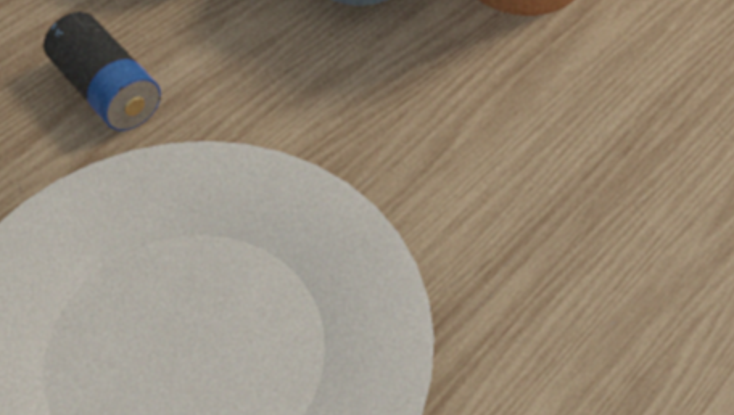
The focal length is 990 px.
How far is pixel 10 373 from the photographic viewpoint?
335 millimetres

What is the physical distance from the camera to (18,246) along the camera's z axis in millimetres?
359

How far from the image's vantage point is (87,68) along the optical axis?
0.40 metres

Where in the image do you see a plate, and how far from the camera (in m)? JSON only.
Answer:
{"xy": [176, 362], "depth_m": 0.342}

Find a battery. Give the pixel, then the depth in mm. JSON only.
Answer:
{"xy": [102, 71], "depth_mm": 392}

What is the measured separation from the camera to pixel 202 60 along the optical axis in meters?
0.43

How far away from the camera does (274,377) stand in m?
0.34
